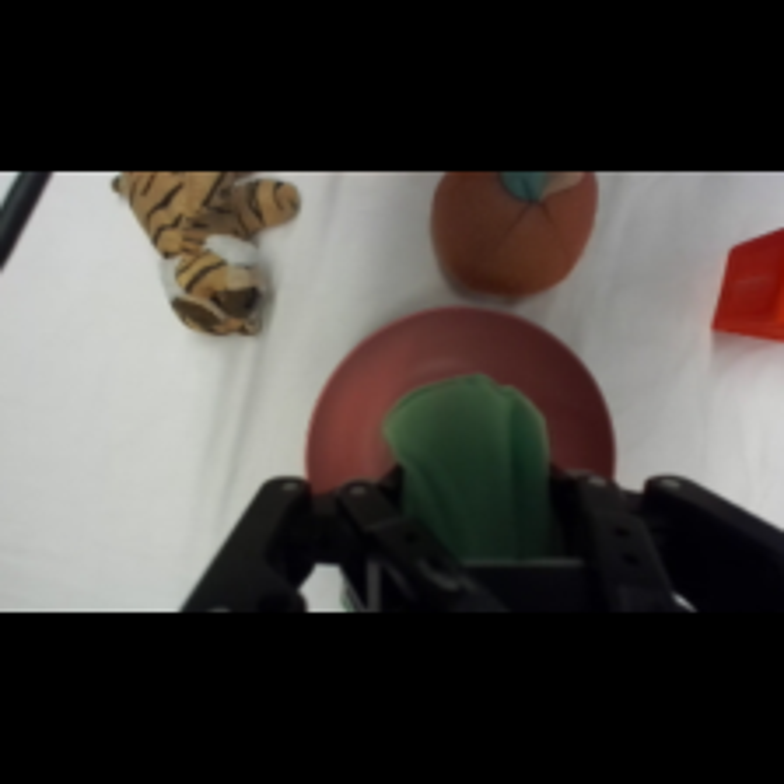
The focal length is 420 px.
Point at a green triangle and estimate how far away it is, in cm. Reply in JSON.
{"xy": [470, 463], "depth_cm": 13.2}
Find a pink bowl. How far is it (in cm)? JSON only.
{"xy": [358, 393], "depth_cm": 27.1}
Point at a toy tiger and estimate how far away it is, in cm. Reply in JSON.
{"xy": [208, 239], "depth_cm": 25.0}
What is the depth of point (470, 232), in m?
0.234
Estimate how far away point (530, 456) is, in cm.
13.3
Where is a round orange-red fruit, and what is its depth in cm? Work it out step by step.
Location: (512, 229)
Endpoints: (432, 236), (589, 236)
Apparent span = 589 - 432 = 157 px
True span ~ 8.7 cm
Distance from the camera = focal length * true span / apparent span = 420 * 8.7 / 157 = 23.3 cm
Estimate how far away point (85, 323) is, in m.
0.306
